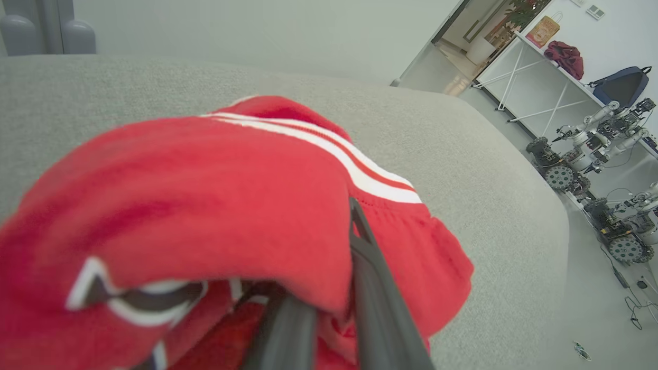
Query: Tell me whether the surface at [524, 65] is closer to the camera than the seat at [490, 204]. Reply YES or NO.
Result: NO
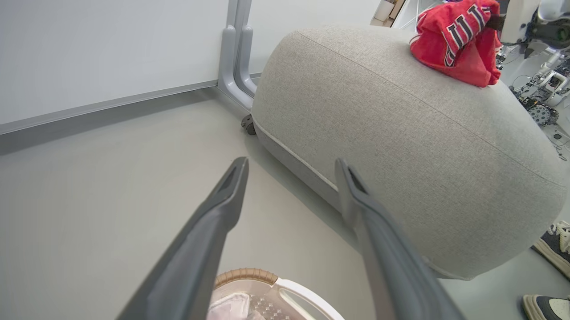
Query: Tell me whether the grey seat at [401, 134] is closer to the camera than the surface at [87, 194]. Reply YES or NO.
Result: YES
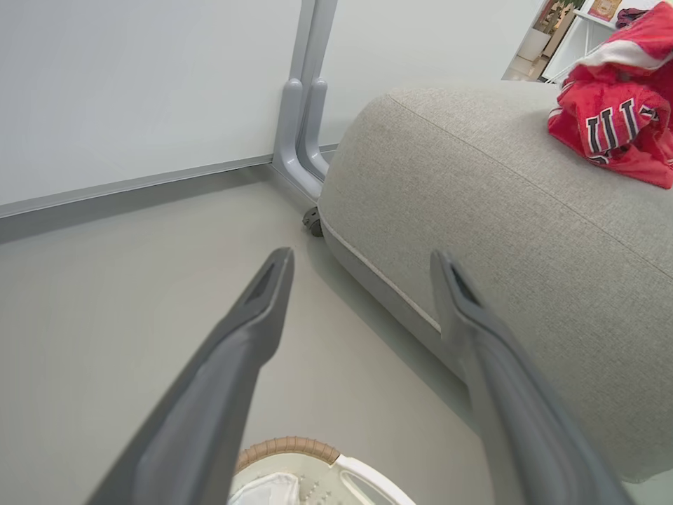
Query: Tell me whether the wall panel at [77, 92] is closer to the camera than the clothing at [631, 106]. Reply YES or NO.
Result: NO
